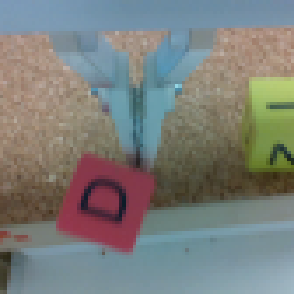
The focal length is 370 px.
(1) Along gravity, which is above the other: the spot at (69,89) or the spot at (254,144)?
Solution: the spot at (254,144)
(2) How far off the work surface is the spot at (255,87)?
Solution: about 0.04m
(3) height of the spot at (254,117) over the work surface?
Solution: about 0.04m
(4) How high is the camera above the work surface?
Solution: about 0.18m
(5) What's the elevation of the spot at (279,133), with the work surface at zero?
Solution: about 0.03m
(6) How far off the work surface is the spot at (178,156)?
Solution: about 0.00m
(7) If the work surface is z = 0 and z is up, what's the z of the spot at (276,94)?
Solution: about 0.04m
